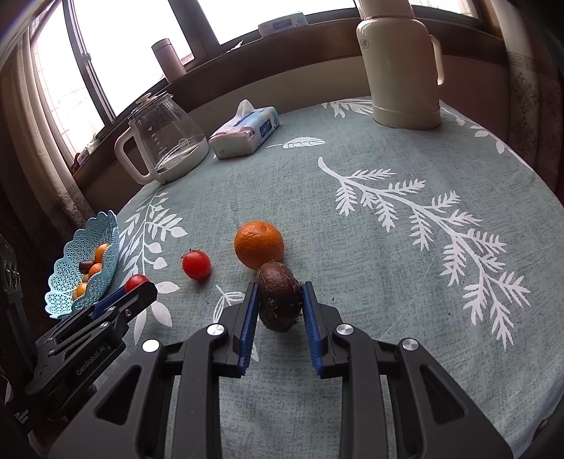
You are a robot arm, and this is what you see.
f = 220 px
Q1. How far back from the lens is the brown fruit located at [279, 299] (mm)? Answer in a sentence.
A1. The brown fruit located at [279, 299] appears at a camera distance of 109 mm.

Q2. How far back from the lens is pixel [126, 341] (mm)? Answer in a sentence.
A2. Pixel [126, 341] appears at a camera distance of 165 mm.

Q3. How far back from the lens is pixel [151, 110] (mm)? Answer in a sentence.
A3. Pixel [151, 110] appears at a camera distance of 346 mm.

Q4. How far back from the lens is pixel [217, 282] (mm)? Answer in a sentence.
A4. Pixel [217, 282] appears at a camera distance of 185 mm.

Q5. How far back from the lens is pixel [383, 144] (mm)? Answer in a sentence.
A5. Pixel [383, 144] appears at a camera distance of 244 mm.

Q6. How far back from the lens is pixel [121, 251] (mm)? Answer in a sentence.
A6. Pixel [121, 251] appears at a camera distance of 298 mm.

